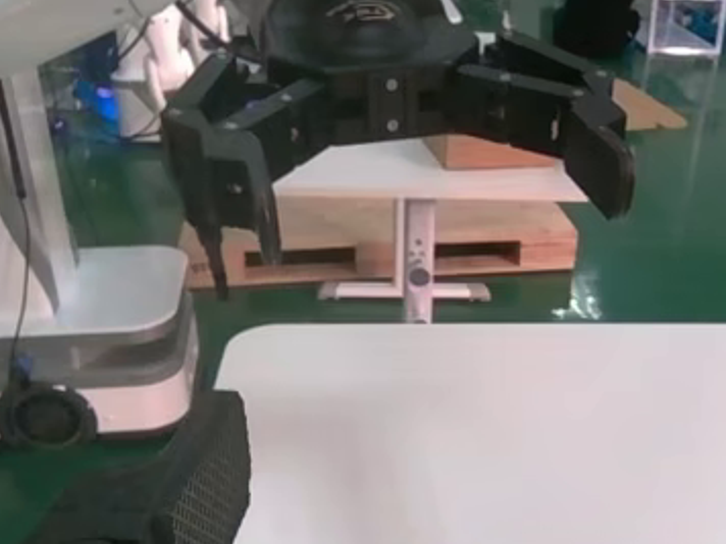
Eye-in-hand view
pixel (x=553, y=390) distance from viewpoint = 82.1 centimetres
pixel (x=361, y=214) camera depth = 287.0 centimetres
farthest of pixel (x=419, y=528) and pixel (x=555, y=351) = Pixel (x=555, y=351)
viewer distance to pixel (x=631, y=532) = 64.0 centimetres
